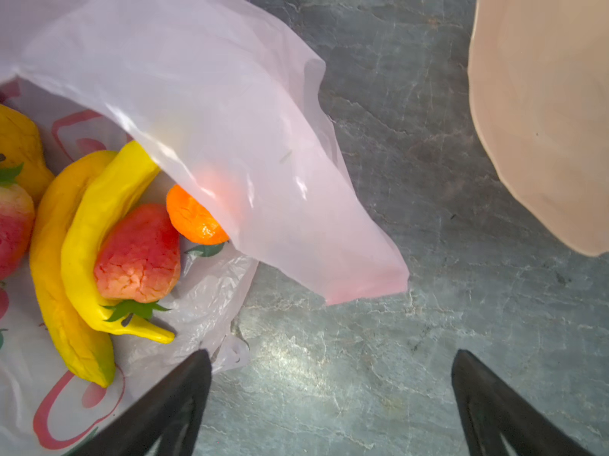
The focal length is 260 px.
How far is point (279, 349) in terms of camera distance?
0.765 feet

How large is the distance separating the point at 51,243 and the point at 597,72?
46.4 cm

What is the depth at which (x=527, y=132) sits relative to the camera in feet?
0.661

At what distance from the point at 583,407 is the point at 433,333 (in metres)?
0.145

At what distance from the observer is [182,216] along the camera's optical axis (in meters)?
0.203

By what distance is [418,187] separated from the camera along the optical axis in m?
0.222

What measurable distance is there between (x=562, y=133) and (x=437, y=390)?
0.238 meters

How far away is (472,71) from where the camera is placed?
0.538ft

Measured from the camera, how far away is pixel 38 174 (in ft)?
0.750

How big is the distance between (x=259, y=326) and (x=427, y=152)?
210 mm

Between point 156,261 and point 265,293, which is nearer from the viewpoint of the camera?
point 156,261

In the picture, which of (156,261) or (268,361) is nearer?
(156,261)

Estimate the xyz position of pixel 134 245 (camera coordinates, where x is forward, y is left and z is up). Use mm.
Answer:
(205, 125, -12)

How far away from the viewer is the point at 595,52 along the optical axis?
0.633 feet

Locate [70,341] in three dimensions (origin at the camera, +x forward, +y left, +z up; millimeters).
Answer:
(217, 178, -81)

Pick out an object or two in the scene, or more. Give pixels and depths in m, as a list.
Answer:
- tangerine (193,218): 0.202 m

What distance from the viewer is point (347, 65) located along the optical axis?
0.748 feet
